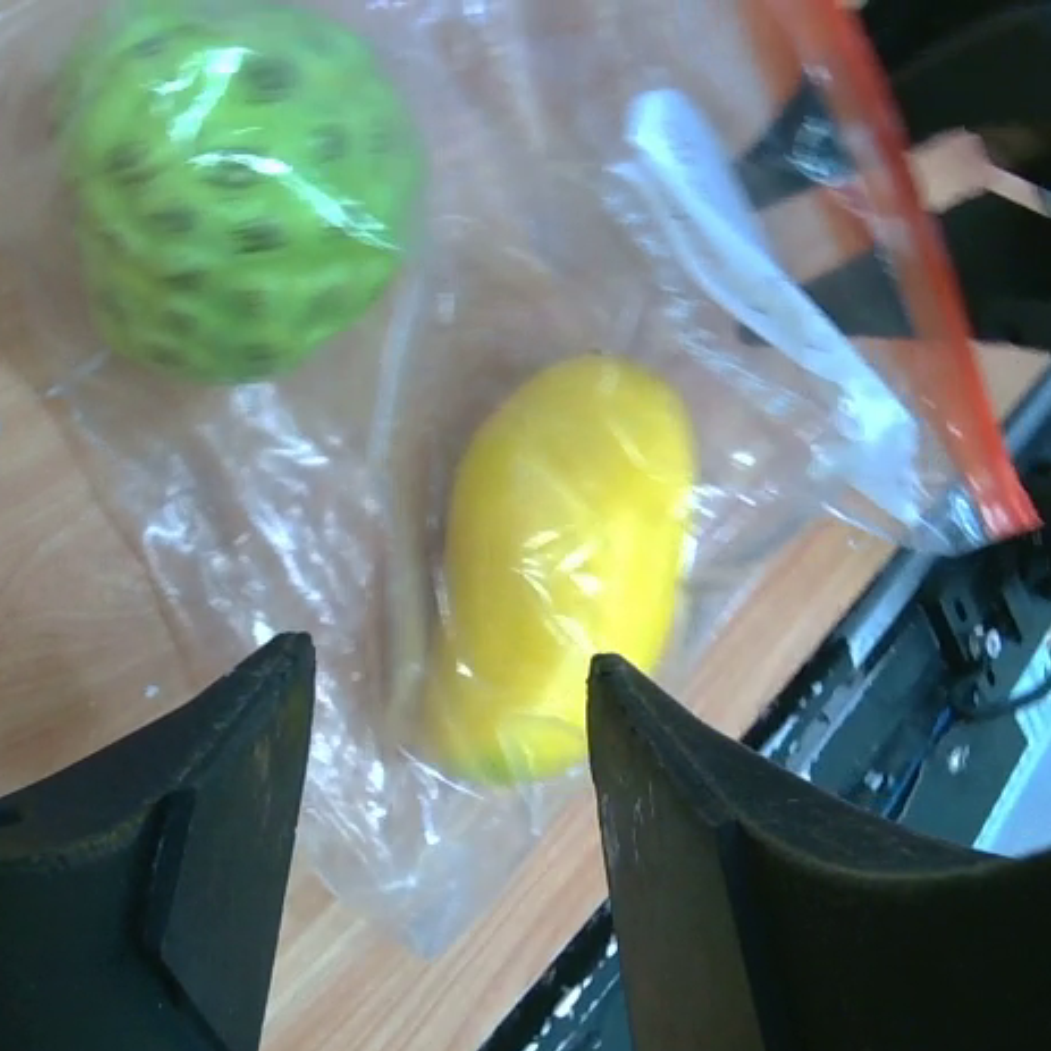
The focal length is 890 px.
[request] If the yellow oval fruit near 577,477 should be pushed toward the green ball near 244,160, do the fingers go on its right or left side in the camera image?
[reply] Right
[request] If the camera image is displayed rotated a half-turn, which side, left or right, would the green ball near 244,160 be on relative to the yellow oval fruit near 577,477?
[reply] Right
